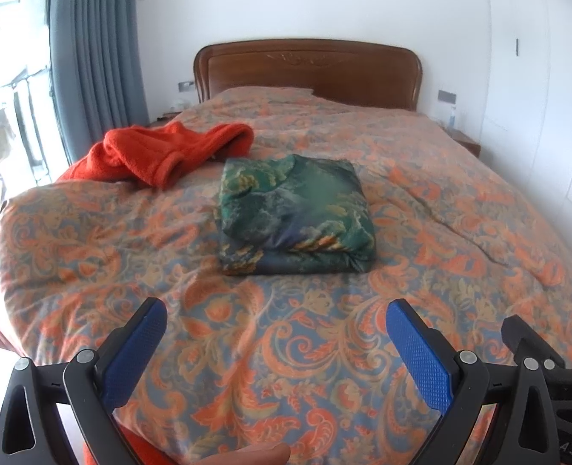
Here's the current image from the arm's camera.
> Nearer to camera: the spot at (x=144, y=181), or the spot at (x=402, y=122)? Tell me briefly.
Going with the spot at (x=144, y=181).
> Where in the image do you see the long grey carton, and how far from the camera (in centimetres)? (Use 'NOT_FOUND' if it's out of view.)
NOT_FOUND
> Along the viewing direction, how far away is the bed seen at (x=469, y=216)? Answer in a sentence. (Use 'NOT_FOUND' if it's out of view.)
I'd say 55.8 cm.
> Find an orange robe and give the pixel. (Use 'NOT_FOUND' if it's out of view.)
(x=162, y=152)
